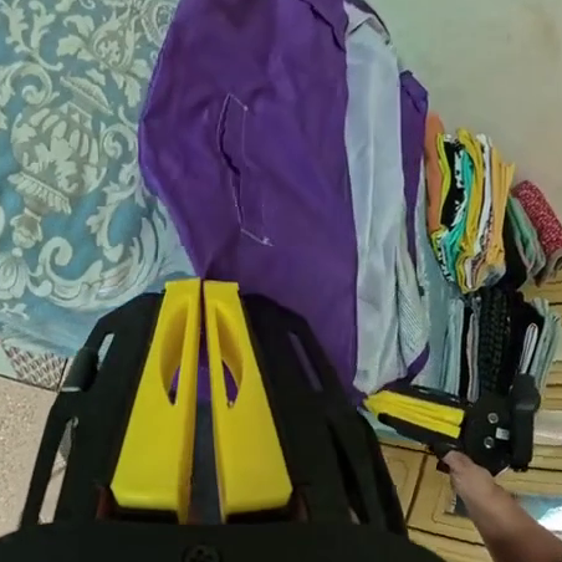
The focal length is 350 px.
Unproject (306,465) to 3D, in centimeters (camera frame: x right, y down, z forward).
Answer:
(0.7, 3.8, 6.8)

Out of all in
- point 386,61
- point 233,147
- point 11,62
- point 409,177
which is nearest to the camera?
point 11,62

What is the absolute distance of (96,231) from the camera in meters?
0.18

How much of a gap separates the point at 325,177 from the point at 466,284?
74.9cm

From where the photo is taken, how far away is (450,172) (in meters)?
0.83

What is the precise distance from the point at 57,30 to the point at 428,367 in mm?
879

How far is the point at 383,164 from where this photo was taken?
50.4 centimetres

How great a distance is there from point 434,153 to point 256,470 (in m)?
0.97

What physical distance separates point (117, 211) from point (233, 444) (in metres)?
0.17

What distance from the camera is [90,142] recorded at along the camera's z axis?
0.18 metres

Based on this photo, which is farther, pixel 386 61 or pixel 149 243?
pixel 386 61

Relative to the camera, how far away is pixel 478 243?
756mm

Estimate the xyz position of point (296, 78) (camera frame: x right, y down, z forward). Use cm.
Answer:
(2.5, -22.0, 35.1)

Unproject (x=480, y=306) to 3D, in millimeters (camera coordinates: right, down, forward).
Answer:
(628, 73, 1015)

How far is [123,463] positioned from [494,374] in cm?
105.8

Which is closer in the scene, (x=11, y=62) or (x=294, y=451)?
(x=294, y=451)

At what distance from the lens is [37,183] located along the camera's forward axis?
0.496 ft

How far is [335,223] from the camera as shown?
38.2 centimetres

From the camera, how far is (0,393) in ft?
1.48

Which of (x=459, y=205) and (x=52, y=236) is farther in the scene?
(x=459, y=205)

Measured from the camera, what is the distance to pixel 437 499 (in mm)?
1257

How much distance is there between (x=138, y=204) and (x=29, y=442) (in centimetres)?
57.9

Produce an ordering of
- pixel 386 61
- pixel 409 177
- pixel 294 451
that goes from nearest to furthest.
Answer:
pixel 294 451
pixel 386 61
pixel 409 177
